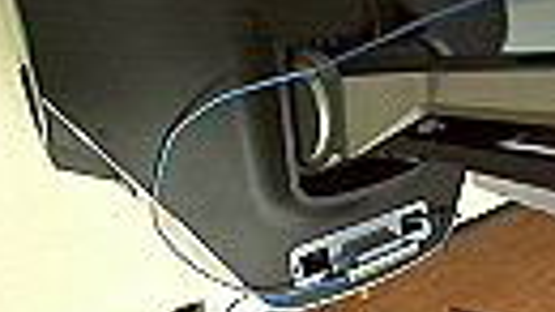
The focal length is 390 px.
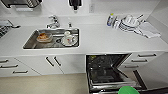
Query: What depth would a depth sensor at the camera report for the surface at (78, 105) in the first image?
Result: The surface at (78, 105) in the first image is at a depth of 14.0 inches.
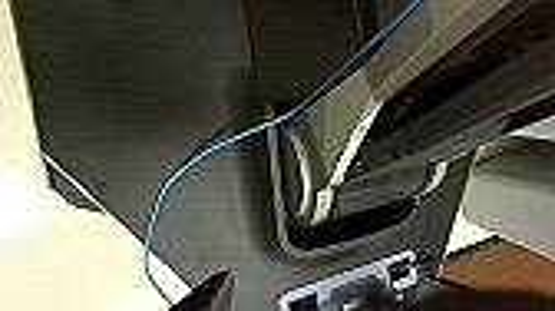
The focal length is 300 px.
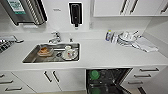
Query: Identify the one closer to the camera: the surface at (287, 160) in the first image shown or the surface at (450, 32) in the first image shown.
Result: In the depth comparison of the surface at (287, 160) in the first image shown and the surface at (450, 32) in the first image shown, the closer one is the surface at (287, 160) in the first image shown.
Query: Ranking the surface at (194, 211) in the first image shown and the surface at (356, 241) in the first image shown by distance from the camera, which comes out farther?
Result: In terms of distance to the camera, between the surface at (194, 211) in the first image shown and the surface at (356, 241) in the first image shown the larger belongs to the surface at (356, 241) in the first image shown.
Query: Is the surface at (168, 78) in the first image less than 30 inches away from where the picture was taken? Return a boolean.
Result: true
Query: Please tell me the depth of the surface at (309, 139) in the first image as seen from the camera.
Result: The estimated depth of the surface at (309, 139) in the first image from the camera is 15.5 inches.
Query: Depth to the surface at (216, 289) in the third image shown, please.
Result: The surface at (216, 289) in the third image shown lies at roughly 4.1 inches from the camera.
